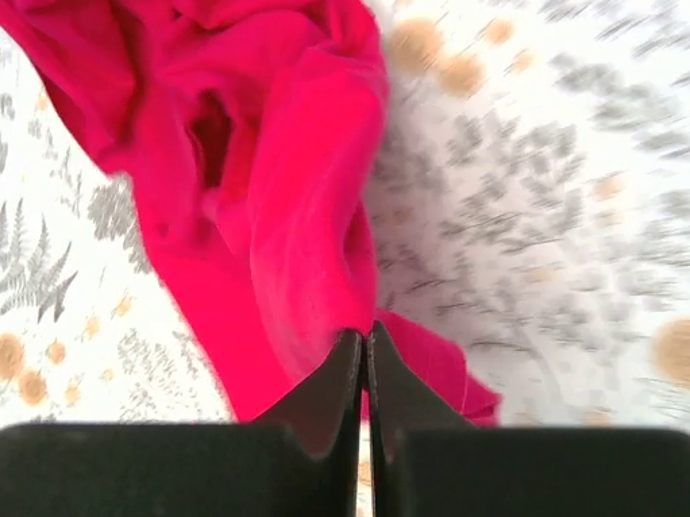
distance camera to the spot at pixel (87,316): 17.6 inches.
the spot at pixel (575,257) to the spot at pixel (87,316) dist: 15.0 inches.
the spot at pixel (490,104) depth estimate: 13.6 inches.
